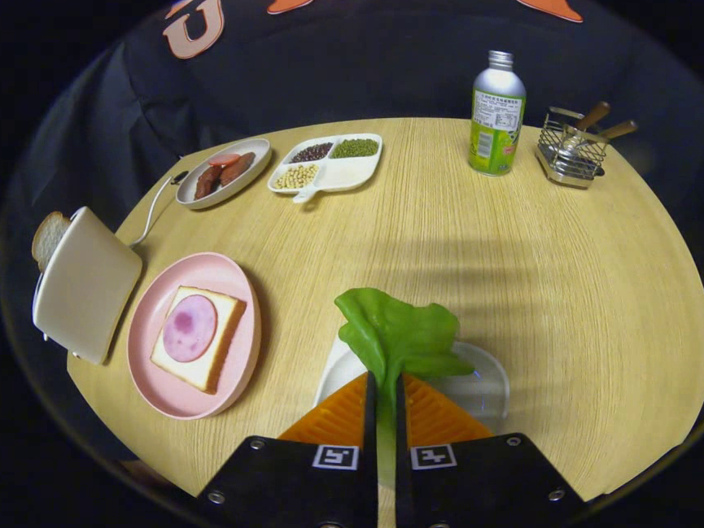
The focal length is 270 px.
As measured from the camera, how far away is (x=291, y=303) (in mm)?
247

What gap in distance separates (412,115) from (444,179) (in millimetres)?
336

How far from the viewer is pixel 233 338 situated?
225 millimetres

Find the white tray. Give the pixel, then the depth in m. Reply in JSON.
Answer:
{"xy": [484, 387], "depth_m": 0.154}

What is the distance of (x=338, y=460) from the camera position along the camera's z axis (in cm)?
6.0

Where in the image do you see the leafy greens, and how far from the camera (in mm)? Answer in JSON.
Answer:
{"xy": [397, 333], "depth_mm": 157}

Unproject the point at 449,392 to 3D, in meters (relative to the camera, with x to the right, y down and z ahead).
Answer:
(0.066, 0.105, 0.160)

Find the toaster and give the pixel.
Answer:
[86, 285]

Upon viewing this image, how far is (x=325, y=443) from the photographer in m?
0.076

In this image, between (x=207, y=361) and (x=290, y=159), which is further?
(x=290, y=159)

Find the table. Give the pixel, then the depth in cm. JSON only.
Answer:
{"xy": [551, 272], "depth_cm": 19.8}

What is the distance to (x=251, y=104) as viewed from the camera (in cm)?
62.2

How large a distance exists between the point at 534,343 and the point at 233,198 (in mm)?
447

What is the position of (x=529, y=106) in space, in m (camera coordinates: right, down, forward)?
(0.356, -0.391, 0.372)

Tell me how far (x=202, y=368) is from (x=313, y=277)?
0.489ft

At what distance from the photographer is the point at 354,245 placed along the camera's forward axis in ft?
0.886

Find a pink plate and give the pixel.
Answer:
[151, 371]

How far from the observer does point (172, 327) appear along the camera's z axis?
224mm

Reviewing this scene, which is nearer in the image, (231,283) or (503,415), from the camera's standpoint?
(503,415)

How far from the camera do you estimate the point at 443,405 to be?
100mm

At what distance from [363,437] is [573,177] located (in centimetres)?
37.9

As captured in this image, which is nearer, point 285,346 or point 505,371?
point 505,371
